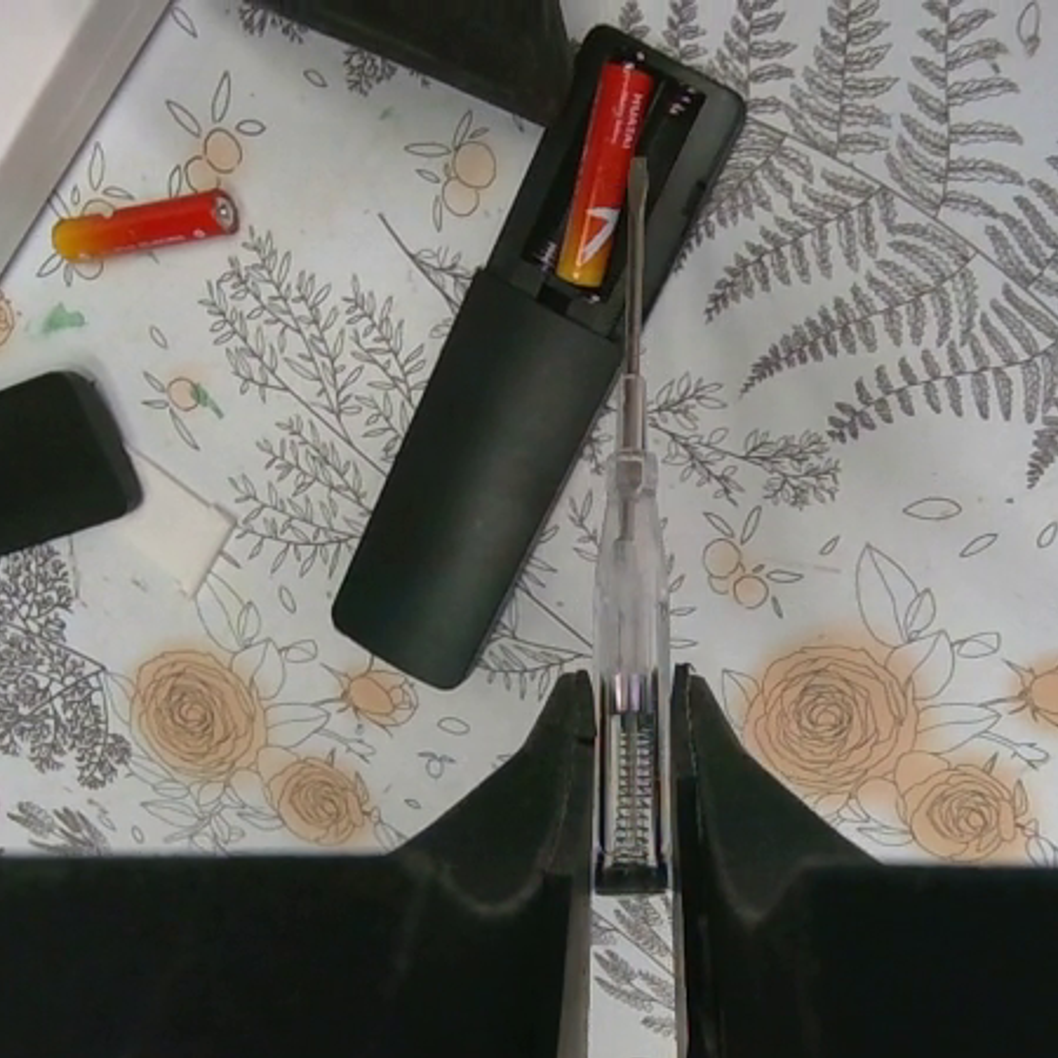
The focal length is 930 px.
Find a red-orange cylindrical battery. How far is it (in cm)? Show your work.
Pixel: (598, 177)
Endpoints: (574, 285), (632, 65)
Span in pixels = sqrt((632 - 574)^2 + (285 - 65)^2) = 228 px
True span: about 4.4 cm
Depth = focal length * true span / span in pixels = 930 * 4.4 / 228 = 17.9 cm
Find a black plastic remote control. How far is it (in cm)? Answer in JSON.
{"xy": [473, 471], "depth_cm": 21.1}
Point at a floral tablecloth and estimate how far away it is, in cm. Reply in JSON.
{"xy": [1026, 424], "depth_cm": 20.2}
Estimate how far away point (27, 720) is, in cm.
26.4
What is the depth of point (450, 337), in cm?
20.3
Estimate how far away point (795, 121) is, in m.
0.193
